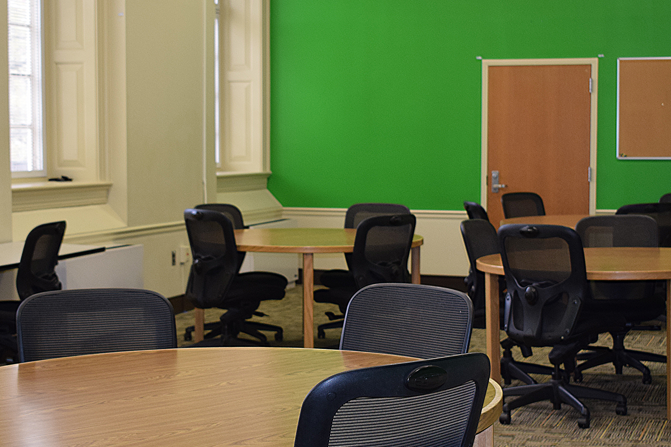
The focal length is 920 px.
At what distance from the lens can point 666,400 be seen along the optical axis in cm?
474

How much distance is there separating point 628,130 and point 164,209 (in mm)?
4215

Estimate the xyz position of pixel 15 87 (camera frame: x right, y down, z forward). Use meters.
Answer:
(-2.29, -0.98, 6.62)

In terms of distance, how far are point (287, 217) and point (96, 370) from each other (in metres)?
7.12

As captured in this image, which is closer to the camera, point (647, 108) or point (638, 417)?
point (638, 417)

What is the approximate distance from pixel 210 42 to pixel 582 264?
4.86 meters

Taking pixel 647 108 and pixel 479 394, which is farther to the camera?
pixel 647 108

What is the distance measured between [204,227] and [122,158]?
5.71 feet

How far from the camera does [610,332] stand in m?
4.74

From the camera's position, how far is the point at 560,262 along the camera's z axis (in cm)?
422

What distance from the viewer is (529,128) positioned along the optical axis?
8.61 m

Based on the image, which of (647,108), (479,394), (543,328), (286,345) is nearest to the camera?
(479,394)

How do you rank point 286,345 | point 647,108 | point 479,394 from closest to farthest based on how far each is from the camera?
point 479,394 → point 286,345 → point 647,108

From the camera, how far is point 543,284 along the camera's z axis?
4.28m

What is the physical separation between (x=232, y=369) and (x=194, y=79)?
579 cm

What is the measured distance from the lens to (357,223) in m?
6.83

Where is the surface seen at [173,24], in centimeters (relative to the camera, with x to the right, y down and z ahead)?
(-133, -163, 756)

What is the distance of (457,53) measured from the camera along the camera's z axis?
879 centimetres

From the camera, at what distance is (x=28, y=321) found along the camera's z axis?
2653 millimetres

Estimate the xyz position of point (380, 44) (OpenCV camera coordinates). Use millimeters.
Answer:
(446, -1765, 9048)

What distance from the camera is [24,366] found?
2.49 m

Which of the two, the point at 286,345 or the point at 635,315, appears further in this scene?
the point at 286,345

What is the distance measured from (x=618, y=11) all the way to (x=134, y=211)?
4.68 meters
